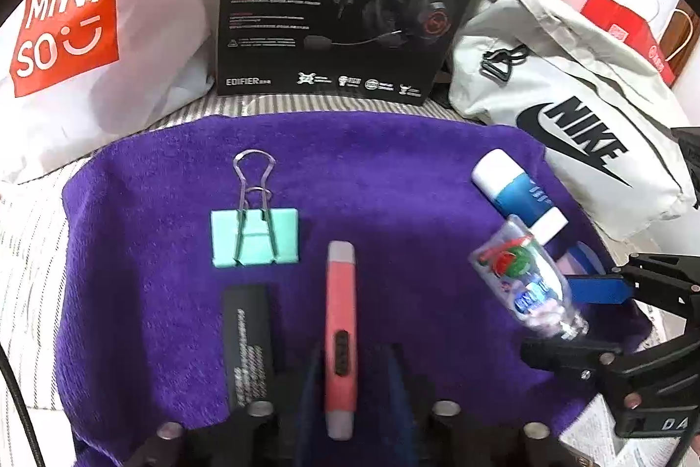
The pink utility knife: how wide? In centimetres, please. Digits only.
1.2
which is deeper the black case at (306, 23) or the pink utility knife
black case
